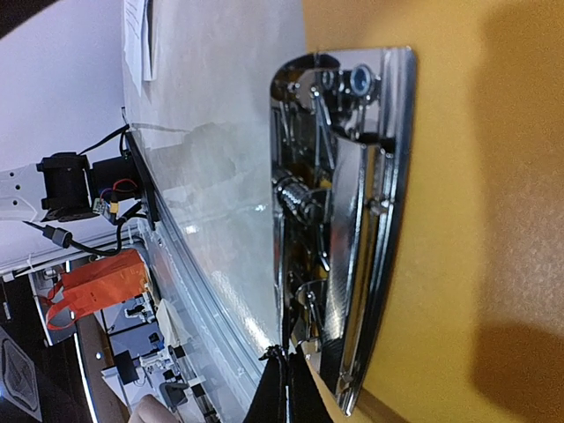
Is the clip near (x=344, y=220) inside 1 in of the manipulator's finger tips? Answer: Nope.
